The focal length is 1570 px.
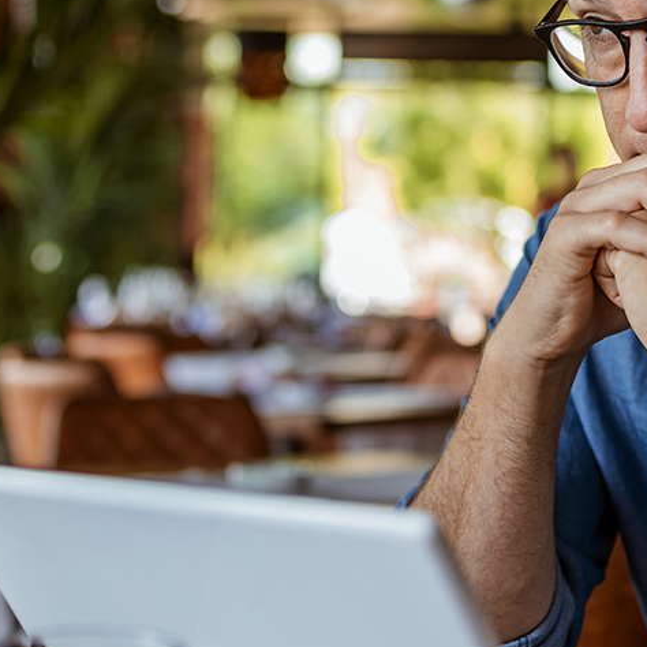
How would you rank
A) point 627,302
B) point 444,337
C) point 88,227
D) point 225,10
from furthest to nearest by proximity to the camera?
point 225,10
point 88,227
point 444,337
point 627,302

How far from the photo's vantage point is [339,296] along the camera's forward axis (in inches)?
637

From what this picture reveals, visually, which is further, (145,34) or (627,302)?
(145,34)

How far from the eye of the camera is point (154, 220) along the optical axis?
10444 millimetres

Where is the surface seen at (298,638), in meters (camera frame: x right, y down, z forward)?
(-0.01, 0.14, 0.70)

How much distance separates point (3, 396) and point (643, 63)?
10.4 ft

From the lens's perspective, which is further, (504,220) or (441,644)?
(504,220)

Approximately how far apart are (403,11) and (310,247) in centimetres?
267

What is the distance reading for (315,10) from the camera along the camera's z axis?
1524cm

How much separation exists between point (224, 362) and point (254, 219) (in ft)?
34.7

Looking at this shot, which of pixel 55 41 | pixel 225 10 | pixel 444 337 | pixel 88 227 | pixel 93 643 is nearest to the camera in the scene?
pixel 93 643

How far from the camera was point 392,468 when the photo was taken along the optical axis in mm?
2862

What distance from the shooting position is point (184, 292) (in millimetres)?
11420

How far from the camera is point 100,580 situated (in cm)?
79

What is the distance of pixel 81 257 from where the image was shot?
23.6 ft

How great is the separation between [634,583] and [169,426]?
1.89 m

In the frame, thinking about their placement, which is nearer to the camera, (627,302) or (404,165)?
(627,302)

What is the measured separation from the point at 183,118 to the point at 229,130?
3.24m

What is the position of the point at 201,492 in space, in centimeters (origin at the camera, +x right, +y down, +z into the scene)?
(-5, 7, 70)

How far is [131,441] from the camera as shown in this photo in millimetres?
3137

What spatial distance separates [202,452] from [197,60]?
11047 mm

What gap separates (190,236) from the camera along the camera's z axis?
16481mm

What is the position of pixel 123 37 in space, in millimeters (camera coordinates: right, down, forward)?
(-1009, -1446, 7971)
